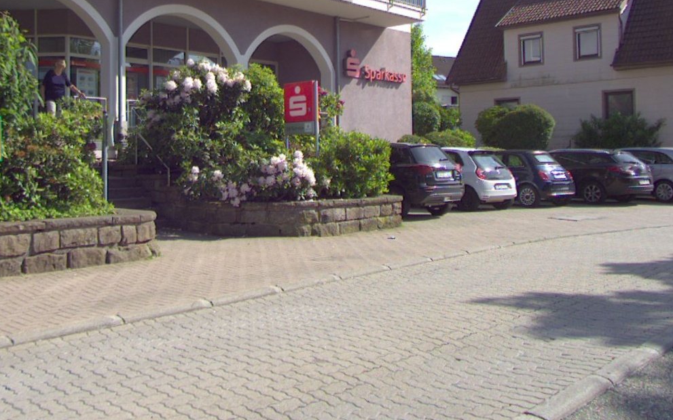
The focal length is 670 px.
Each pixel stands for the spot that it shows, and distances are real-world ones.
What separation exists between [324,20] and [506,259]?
39.8 feet

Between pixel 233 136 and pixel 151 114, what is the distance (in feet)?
5.02

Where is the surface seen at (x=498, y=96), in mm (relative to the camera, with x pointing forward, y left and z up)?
(32150, -7179, 5015)

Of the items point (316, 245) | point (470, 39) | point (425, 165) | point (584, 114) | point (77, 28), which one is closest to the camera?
point (316, 245)

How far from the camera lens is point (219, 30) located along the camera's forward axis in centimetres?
1696

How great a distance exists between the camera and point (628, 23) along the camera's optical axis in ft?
96.5

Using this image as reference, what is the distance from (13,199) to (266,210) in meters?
4.27

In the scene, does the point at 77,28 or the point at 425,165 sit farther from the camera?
the point at 77,28

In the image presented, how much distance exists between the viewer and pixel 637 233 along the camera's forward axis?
536 inches

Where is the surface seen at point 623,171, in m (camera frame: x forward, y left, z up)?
(19.52, -7.38, 1.06)

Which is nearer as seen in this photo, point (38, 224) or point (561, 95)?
point (38, 224)

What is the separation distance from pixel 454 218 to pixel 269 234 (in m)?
5.31

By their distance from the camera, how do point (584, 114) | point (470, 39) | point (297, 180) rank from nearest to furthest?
point (297, 180)
point (584, 114)
point (470, 39)

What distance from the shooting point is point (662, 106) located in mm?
28342

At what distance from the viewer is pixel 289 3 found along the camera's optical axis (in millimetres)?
18815

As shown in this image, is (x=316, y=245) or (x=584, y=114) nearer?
(x=316, y=245)

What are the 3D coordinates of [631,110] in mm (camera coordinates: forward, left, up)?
(32968, -12942, 4439)

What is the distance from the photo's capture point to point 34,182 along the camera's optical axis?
7.76m

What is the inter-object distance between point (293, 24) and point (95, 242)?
12.6m

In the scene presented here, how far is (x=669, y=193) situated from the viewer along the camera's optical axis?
69.5ft

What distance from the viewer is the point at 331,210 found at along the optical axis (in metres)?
11.4

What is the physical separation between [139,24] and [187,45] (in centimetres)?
399

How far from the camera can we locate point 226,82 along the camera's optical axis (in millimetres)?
11817
